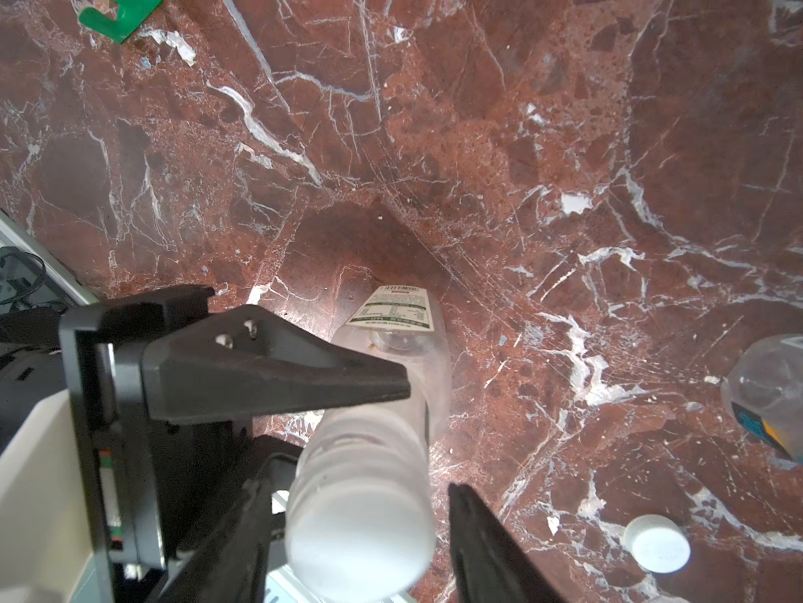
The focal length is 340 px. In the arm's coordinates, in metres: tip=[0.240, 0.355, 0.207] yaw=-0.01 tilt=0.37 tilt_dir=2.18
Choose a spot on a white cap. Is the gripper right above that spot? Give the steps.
White cap: at (654, 538)
Where the gripper would land: (359, 498)
Offset right in the image ≈ 0.194 m
Offset up in the image ≈ -0.144 m
Image right, in the arm's axes = (cos(yaw), sin(yaw)) = (cos(-0.01), sin(-0.01)) = (1.000, -0.010)
Image up, in the arm's axes = (-sin(yaw), cos(yaw)) = (0.010, 1.000)
Move = offset right * image right + offset up * image up = 0.194 * (1.000, -0.010) + (-0.144) * (0.010, 1.000) = (0.193, -0.146) m
Goal = tip + move = (0.240, 0.355) + (0.193, -0.146) = (0.433, 0.209) m
Distance to move = sqrt(0.193^2 + (-0.146)^2) = 0.242 m
Lined up (within 0.02 m)? 0.242 >= 0.02, so no
